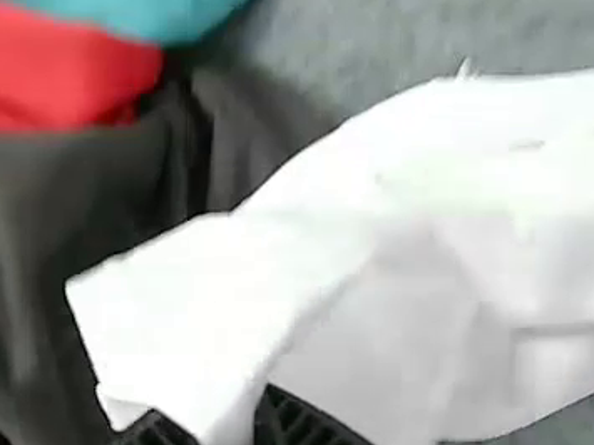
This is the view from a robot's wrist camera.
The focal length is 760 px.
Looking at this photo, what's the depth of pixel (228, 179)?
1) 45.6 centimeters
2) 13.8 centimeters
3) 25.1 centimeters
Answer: 3
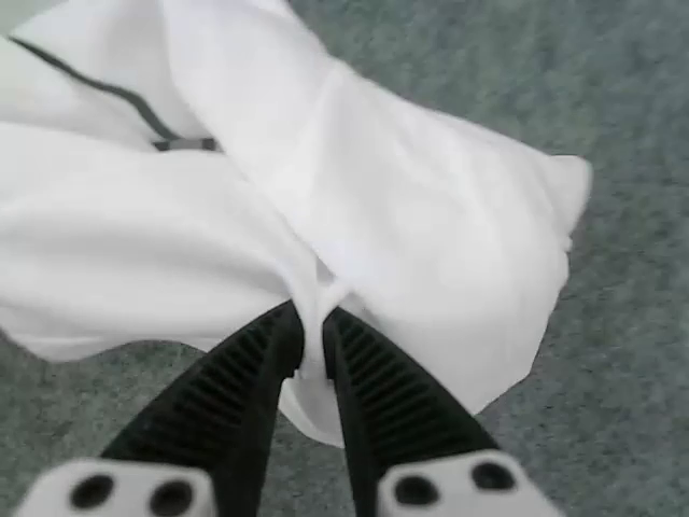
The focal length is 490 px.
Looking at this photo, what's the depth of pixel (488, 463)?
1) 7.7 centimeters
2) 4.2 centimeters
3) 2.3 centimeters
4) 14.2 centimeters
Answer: 1
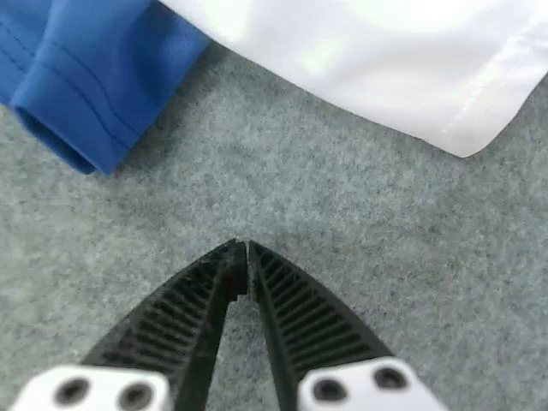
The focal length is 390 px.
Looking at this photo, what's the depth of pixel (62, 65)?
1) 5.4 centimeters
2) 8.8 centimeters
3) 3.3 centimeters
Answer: 2
